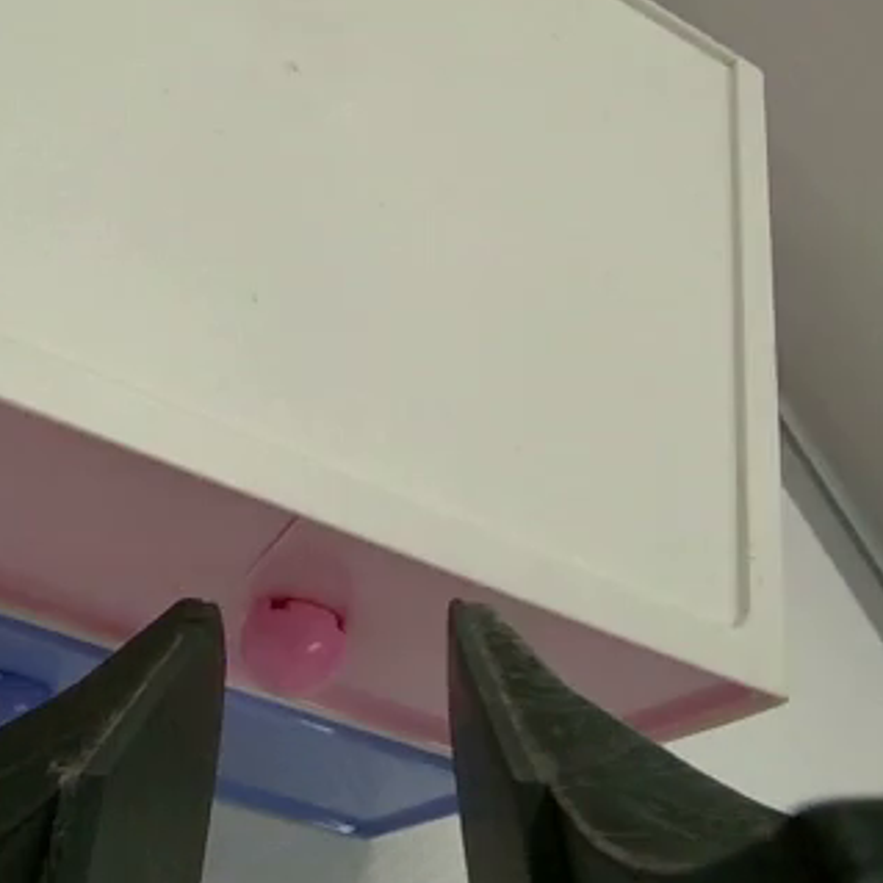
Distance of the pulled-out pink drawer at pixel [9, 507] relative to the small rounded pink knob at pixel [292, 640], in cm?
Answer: Roughly 5.3 cm.
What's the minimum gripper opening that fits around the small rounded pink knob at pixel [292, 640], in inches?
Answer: Around 0.7 in, I'd say.
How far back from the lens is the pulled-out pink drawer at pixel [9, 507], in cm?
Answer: The camera is 17.2 cm from the pulled-out pink drawer at pixel [9, 507].
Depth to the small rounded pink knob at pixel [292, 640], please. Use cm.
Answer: The camera is 19.1 cm from the small rounded pink knob at pixel [292, 640].
